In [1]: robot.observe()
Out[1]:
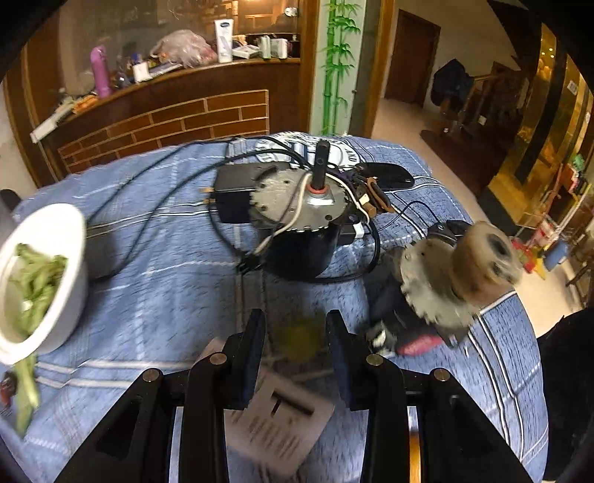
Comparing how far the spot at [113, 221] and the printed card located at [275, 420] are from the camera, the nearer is the printed card located at [275, 420].
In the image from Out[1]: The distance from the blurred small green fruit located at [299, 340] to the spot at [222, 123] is 29.6 inches.
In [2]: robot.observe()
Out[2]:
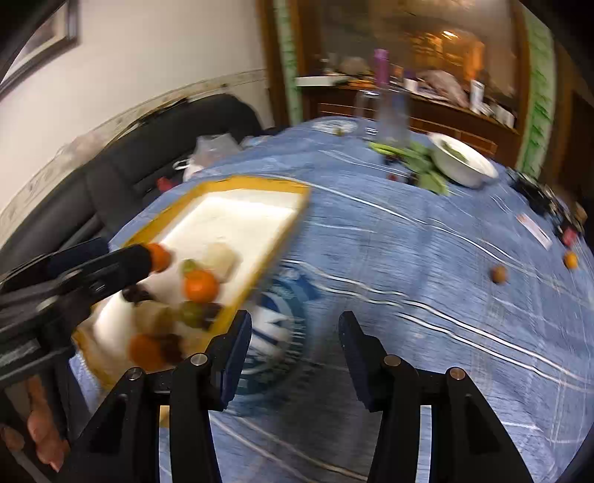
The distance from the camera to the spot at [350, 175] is 13.4 inches.
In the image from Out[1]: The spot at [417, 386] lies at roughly 2.3 inches from the camera.
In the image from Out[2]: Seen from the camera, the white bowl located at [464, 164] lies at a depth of 10.8 inches.
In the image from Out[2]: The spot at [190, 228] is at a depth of 11.8 inches.
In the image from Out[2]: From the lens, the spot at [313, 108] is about 44.7 inches away.
